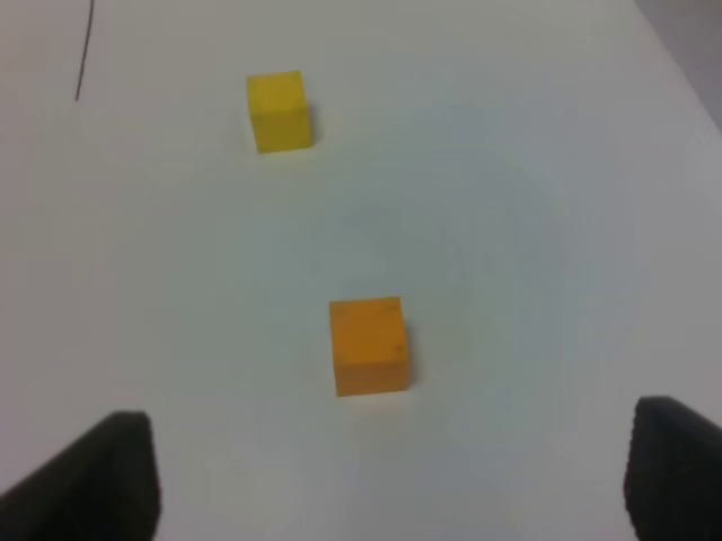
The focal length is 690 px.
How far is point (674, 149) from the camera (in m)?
0.507
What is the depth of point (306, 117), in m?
0.477
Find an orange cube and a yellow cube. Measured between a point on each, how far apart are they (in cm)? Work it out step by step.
Orange cube: at (369, 345), depth ≈ 35.9 cm
Yellow cube: at (279, 109), depth ≈ 46.8 cm
Gap across the image ≈ 16.0 cm
Depth gap = 46.8 - 35.9 = 10.9 cm
Total distance = sqrt(gap across the image^2 + depth gap^2) = sqrt(16.0^2 + 10.9^2) = 19.4 cm
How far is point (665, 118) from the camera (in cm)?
52.9
